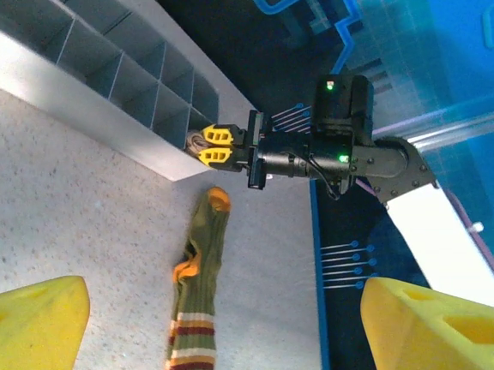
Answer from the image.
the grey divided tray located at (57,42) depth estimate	14.1in
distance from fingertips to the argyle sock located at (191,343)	15.8in
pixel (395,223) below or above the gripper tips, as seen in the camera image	above
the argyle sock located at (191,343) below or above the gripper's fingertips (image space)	below
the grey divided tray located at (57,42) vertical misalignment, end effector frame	1.4in up
